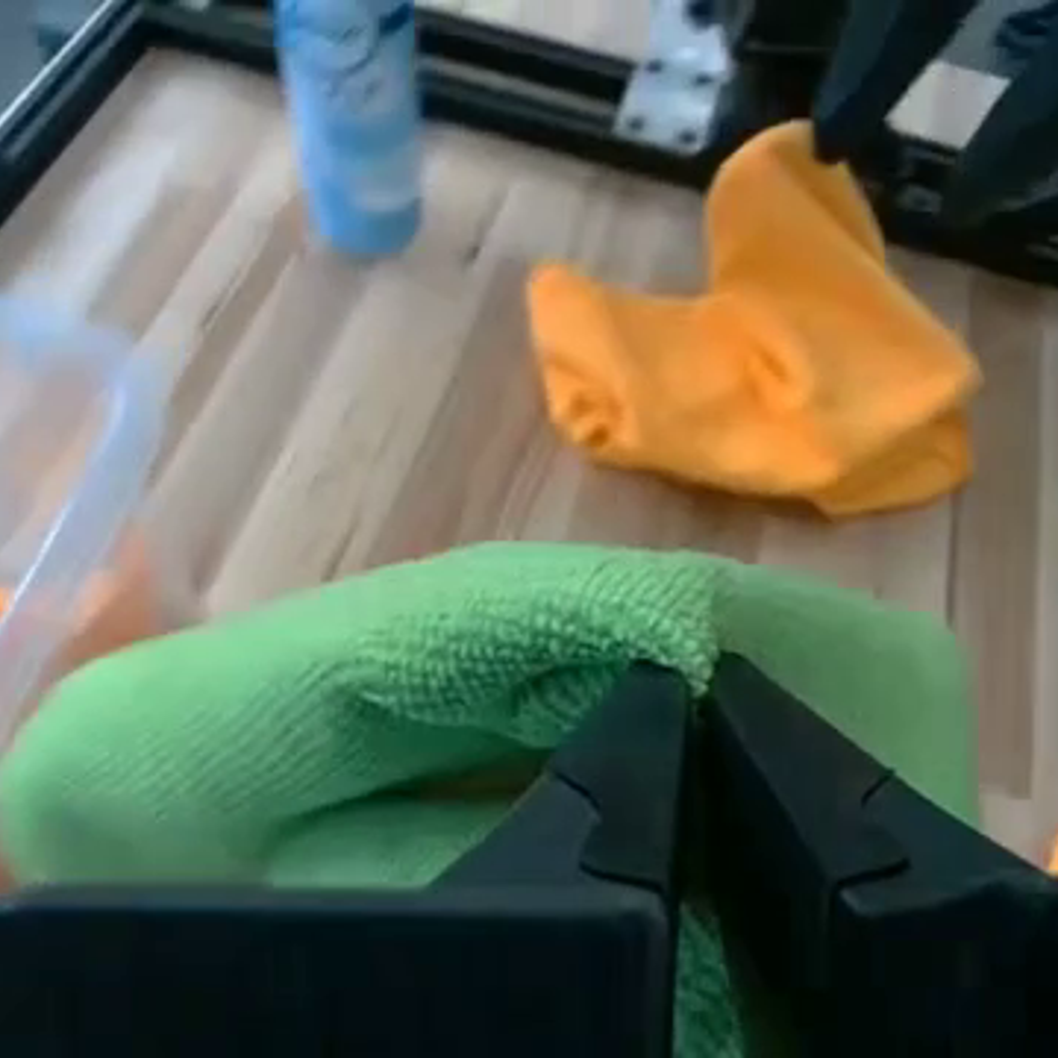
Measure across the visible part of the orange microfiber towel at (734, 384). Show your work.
Physical size ≈ 15.6 cm
Edges: (609, 461), (897, 285)
Size in pixels = √((897 - 609)² + (461 - 285)²) = 338 px
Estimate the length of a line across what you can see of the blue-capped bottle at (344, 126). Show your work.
Physical size ≈ 5.8 cm
Edges: (293, 129), (419, 123)
Size in pixels = √((419 - 293)² + (129 - 123)²) = 126 px
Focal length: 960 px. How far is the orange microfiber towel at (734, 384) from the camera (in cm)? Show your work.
Depth = focal length · physical size / size in pixels = 960 · 15.6 / 338 = 44.3 cm
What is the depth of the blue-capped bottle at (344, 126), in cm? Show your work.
Depth = focal length · physical size / size in pixels = 960 · 5.8 / 126 = 44.2 cm
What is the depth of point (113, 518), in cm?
25.0
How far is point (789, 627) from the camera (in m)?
0.110
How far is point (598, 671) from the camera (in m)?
0.103
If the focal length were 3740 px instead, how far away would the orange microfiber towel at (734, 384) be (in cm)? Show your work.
Depth = focal length · physical size / size in pixels = 3740 · 15.6 / 338 = 172.6 cm
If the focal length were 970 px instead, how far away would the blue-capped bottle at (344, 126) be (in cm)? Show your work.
Depth = focal length · physical size / size in pixels = 970 · 5.8 / 126 = 44.7 cm
